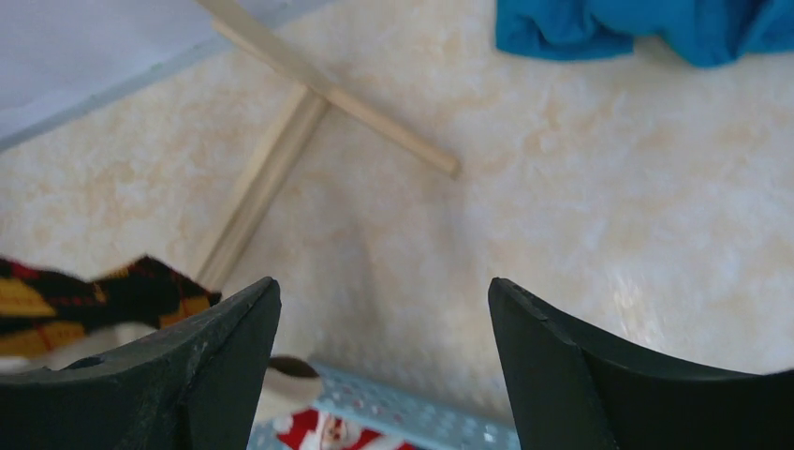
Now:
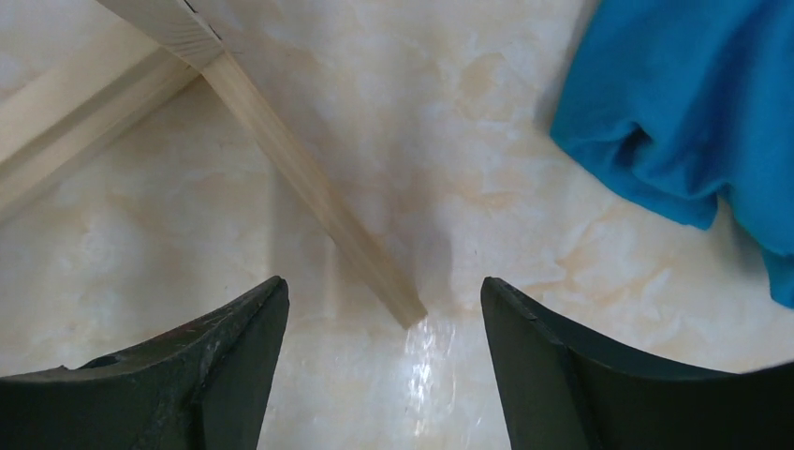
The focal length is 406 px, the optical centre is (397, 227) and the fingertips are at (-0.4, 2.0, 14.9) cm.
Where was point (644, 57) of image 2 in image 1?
out of view
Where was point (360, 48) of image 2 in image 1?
[390, 61]
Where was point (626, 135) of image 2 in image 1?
[525, 21]
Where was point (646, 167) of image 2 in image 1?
[551, 33]
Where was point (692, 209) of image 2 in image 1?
[608, 44]
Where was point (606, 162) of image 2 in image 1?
[535, 45]
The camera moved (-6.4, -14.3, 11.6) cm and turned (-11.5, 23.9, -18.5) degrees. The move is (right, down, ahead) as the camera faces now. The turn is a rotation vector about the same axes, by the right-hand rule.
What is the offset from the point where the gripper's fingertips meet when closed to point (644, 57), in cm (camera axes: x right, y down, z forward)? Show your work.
Match in image 1: out of view, so can't triangulate
Estimated depth ≈ 14.9 cm
Right of the camera = (x - centre x) · depth / focal length = (644 - 397) · 14.9 / 406 = 9.1 cm
Down from the camera = (y - centre y) · depth / focal length = (57 - 227) · 14.9 / 406 = -6.2 cm
Offset = (right, down, depth) - fingertips = (9.1, -6.2, 14.9) - (-0.4, 2.0, 14.9) = (9.5, -8.2, 0.0) cm
Would the fingertips close on that exact spot? no
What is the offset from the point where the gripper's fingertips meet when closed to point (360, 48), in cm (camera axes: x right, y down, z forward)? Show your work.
Match in image 1: (390, 61)
Lens distortion: small
Corrected for the turn = (390, 61) rotated by (11.5, -23.9, 18.5) degrees = (282, -84)
Shift in y = -84 - 48 = -132 px
Pixels from centre = -84 - 227 = -311 px
Depth = (focal length · move down - pixels from centre · move ahead) / shift = (406 · (-14.3) - (-311) · 11.6) / (-132) = (-5805.8 - (-3607.6)) / (-132) = -2198.2 / (-132) = 16.7 cm
Right of the camera = (x - centre x) · depth / focal length = (360 - 397) · 16.7 / 406 = -1.5 cm
Down from the camera = (y - centre y) · depth / focal length = (48 - 227) · 16.7 / 406 = -7.4 cm
Offset = (right, down, depth) - fingertips = (-1.5, -7.4, 16.7) - (-0.4, 2.0, 14.9) = (-1.1, -9.4, 1.8) cm
Would the fingertips close on that exact spot? no
